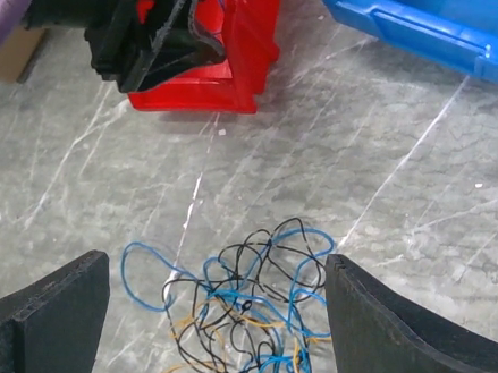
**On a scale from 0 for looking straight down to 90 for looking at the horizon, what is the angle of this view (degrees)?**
30

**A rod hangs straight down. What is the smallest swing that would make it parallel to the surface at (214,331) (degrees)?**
88

